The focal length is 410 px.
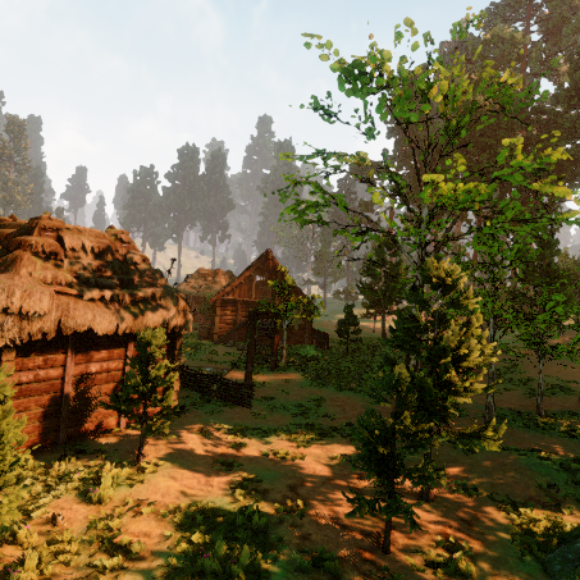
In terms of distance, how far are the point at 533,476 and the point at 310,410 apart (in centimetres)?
811

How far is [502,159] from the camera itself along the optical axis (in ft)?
41.4

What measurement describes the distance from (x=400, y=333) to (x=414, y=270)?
6696 mm

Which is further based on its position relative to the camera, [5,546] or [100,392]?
[100,392]

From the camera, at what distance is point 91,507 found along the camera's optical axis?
9.01 metres

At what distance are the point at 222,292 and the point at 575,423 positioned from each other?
24980 mm

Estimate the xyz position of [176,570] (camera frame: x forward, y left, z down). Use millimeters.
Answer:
(7386, 2001, 4899)

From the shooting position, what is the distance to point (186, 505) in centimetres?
947

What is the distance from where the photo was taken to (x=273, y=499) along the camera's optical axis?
10.1 metres

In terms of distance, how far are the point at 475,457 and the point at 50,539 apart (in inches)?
448

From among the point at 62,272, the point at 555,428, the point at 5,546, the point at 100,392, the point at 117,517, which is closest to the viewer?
the point at 5,546

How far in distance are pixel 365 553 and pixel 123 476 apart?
5.99 m

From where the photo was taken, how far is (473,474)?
39.6 ft

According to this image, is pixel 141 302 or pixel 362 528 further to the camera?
pixel 141 302

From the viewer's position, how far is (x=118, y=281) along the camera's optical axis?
43.6 feet

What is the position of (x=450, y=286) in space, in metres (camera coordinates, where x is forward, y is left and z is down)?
(10.73, -4.18, -0.12)

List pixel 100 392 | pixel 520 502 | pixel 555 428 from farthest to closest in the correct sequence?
1. pixel 555 428
2. pixel 100 392
3. pixel 520 502

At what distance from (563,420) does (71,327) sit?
19.1 metres

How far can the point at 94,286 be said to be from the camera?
1261cm

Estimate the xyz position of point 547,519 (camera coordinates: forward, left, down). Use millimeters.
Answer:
(10008, -6130, 5440)

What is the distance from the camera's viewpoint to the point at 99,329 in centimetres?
1184

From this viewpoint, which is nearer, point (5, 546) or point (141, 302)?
point (5, 546)

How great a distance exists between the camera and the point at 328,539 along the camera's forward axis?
862 centimetres
